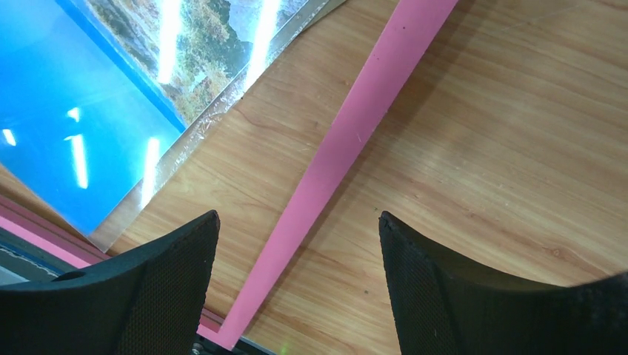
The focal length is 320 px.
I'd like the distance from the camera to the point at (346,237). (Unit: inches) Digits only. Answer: 9.2
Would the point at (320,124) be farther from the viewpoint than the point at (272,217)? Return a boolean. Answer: False
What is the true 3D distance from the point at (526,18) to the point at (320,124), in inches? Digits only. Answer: 4.4
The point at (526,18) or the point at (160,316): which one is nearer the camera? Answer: point at (160,316)
